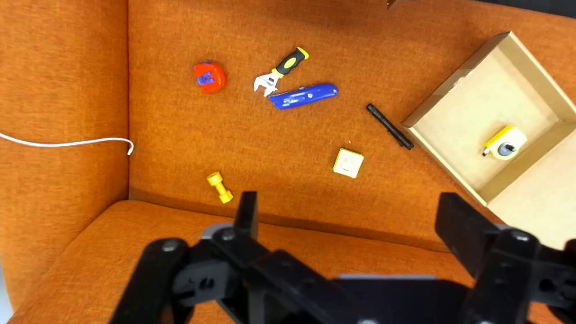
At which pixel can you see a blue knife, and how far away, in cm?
(303, 95), 67.8 cm

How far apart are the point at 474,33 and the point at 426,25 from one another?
0.326 feet

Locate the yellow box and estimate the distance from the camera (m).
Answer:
(348,163), 0.713 m

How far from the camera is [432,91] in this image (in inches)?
26.85

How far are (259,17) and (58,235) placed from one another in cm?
59.8

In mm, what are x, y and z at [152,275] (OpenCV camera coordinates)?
(-38, 32, 94)

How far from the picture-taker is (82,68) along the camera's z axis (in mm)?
612

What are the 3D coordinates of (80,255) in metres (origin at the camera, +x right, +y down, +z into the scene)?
(-0.390, 0.173, 0.623)

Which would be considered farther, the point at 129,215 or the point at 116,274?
the point at 129,215

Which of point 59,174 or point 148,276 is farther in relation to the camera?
point 59,174

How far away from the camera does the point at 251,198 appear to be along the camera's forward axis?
0.144 meters

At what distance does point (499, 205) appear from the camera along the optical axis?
0.677 metres

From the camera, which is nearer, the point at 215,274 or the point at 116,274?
the point at 215,274

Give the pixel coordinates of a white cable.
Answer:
(63, 145)

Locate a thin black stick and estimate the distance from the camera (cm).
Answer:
(389, 126), 68.2 cm

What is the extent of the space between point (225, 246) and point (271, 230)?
25.29 inches

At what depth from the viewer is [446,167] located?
0.663 m

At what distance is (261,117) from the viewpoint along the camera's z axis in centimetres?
71.5

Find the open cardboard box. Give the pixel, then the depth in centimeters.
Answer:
(517, 81), 67.3 centimeters

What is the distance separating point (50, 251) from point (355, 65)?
28.60 inches

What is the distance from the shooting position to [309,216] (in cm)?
77.2

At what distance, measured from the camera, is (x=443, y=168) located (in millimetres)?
723

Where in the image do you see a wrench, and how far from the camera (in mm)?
(281, 72), 677 mm
